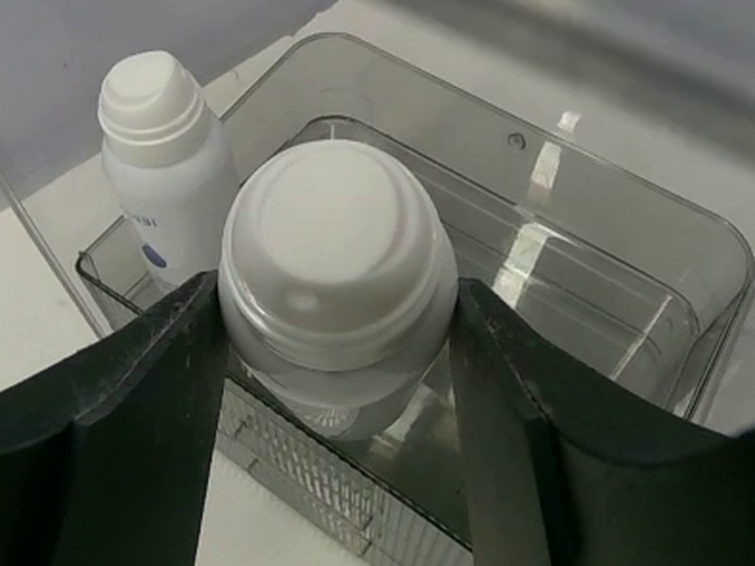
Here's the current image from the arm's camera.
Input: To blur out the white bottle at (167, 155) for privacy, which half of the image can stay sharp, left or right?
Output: right
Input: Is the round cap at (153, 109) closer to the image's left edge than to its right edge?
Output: yes
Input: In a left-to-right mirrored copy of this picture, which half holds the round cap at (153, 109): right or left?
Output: right
